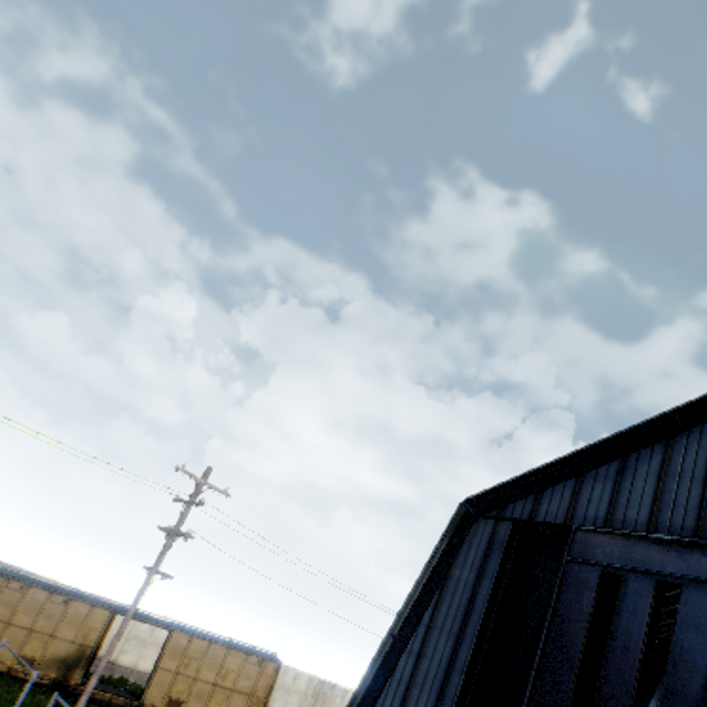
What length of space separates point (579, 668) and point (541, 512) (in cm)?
471

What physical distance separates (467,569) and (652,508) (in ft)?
20.4

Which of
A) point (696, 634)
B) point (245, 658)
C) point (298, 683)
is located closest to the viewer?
point (696, 634)

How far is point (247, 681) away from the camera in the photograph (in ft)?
87.3

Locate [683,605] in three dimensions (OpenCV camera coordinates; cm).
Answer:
(803, 616, 1332)

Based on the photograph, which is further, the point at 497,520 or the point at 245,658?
the point at 245,658

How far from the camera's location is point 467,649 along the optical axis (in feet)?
55.6

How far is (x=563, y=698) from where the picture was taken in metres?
14.0

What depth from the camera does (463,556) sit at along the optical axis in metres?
19.2

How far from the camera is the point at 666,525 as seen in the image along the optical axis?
15.0 meters

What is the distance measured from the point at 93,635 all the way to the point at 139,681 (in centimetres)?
1038

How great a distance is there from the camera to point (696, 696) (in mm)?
11963

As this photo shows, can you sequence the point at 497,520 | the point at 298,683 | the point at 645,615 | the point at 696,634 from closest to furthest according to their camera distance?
the point at 696,634, the point at 645,615, the point at 497,520, the point at 298,683

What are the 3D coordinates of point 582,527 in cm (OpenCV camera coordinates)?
(666, 511, 1643)

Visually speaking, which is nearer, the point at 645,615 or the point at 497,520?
the point at 645,615

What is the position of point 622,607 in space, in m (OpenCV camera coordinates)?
(6.96, 6.60, 14.32)

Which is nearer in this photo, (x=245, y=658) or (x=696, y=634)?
(x=696, y=634)

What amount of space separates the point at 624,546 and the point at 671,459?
9.51ft

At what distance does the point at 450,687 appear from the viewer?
54.4 feet

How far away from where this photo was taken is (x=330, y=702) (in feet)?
136

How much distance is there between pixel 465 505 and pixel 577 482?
157 inches

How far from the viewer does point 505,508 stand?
19160 millimetres

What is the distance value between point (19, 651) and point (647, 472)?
82.0 ft
